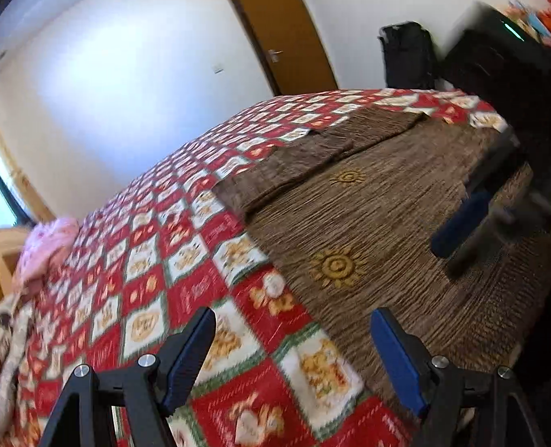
- Find a red-and-white checked bedspread. Give the pixel, then the depth in centimeters.
- (x=192, y=248), 37.0 centimetres
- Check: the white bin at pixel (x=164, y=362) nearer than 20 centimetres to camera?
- I can't spot any white bin.
- How far does the camera sit from the spot at (x=337, y=162)? (Unit: centimeters) Tell me briefly.
- About 39.3 centimetres from the camera.
